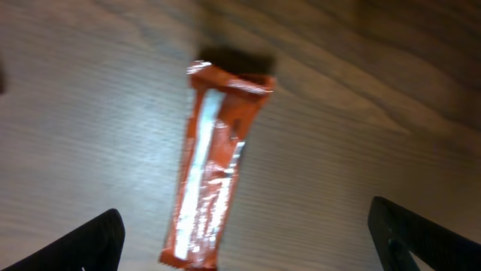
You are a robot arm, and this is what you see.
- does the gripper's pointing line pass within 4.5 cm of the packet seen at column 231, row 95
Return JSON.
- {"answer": true}
